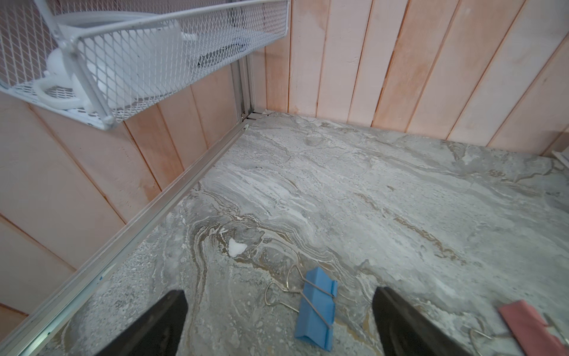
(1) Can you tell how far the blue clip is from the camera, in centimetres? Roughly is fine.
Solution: Estimated at 16 centimetres.
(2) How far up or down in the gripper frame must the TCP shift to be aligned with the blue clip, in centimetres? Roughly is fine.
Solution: Just 7 centimetres down.
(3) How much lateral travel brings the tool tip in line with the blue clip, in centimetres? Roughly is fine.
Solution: Close to 3 centimetres to the right.
